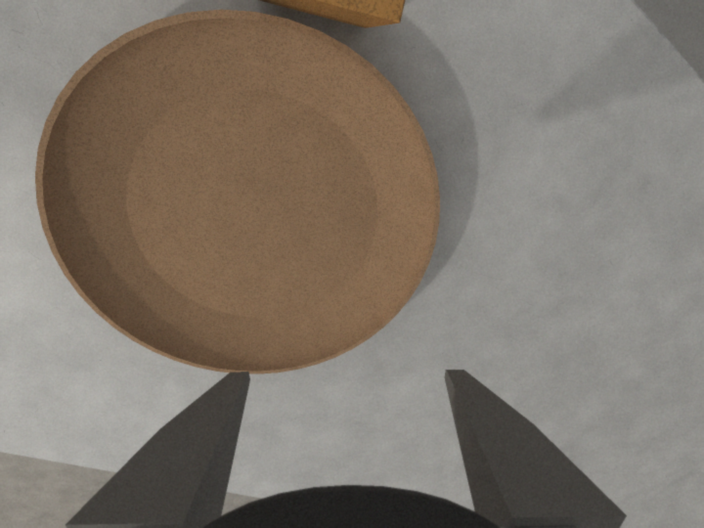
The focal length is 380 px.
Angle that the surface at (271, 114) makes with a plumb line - 90 degrees
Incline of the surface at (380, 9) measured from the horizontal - 1 degree
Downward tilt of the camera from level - 59 degrees
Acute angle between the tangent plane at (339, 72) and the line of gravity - 54 degrees
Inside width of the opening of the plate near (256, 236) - 23.2 cm
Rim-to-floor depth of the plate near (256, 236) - 2.4 cm
